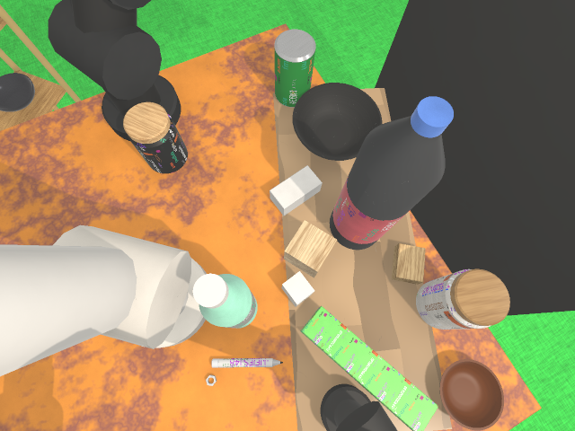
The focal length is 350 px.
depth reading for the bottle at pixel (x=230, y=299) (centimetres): 34.5
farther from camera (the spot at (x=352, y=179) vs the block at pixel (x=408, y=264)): block at pixel (x=408, y=264)
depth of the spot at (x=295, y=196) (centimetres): 55.3
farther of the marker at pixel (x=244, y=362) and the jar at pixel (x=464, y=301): marker
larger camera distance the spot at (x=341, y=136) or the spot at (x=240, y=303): spot at (x=341, y=136)
